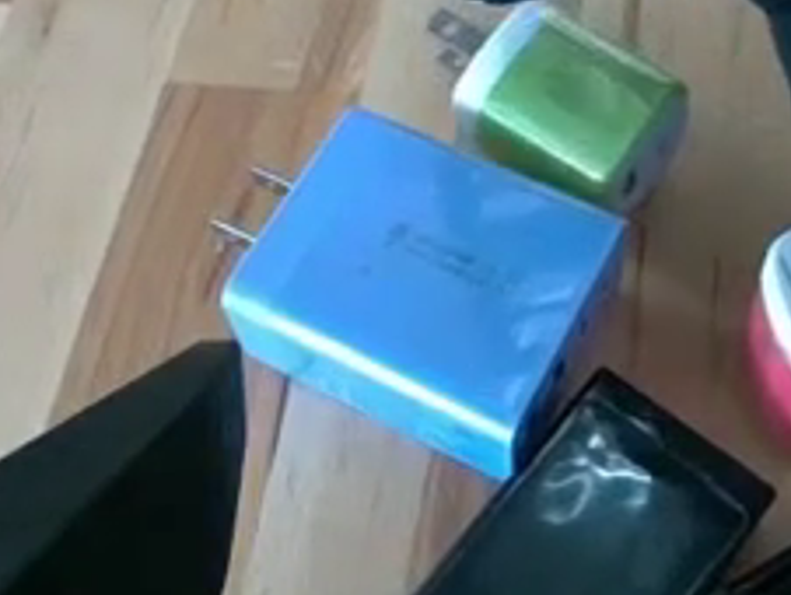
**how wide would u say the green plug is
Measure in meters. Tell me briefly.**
Just about 0.029 m.

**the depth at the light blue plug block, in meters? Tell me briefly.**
Estimated at 0.187 m.

